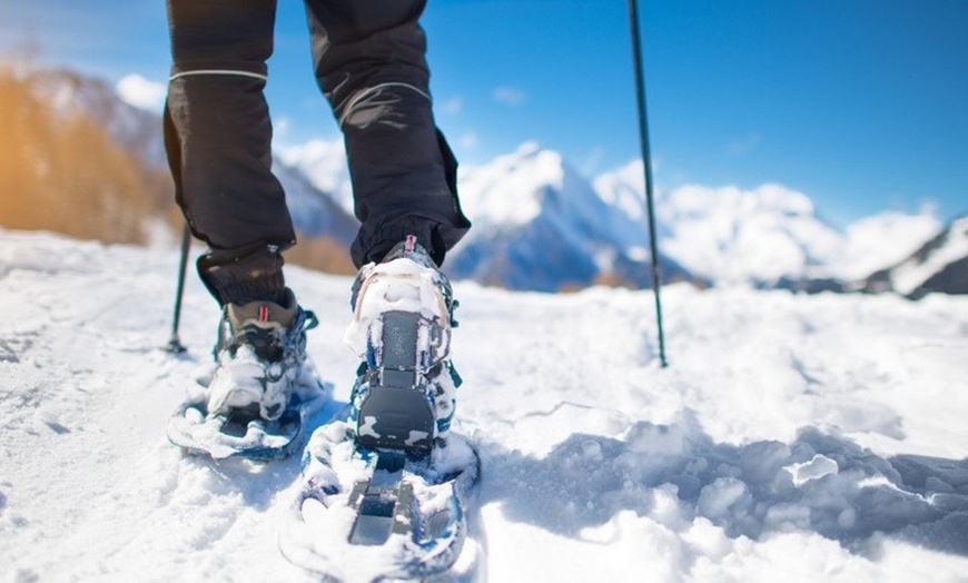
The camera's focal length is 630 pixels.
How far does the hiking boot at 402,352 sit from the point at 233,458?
32.4 cm.

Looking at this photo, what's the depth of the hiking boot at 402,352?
82.7 cm.

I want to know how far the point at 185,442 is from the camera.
91.1 cm.

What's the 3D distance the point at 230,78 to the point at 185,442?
53.9 cm.

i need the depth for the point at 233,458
92.6 cm.

